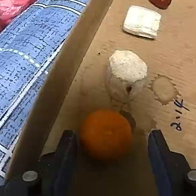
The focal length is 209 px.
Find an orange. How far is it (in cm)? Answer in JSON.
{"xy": [105, 134], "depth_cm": 11.9}
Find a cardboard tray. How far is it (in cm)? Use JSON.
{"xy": [80, 35], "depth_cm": 15.5}
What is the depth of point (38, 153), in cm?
12.2
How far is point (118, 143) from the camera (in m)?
0.120
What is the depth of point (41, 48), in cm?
16.4
